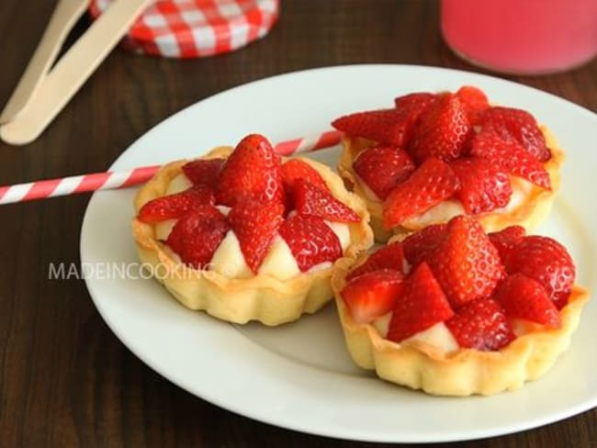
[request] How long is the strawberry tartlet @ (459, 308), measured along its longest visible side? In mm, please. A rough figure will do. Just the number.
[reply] 85
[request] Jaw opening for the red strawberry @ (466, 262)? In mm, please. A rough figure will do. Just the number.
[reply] 24
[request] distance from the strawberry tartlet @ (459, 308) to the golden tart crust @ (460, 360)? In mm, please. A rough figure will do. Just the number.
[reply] 21
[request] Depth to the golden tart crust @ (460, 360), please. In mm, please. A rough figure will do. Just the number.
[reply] 577
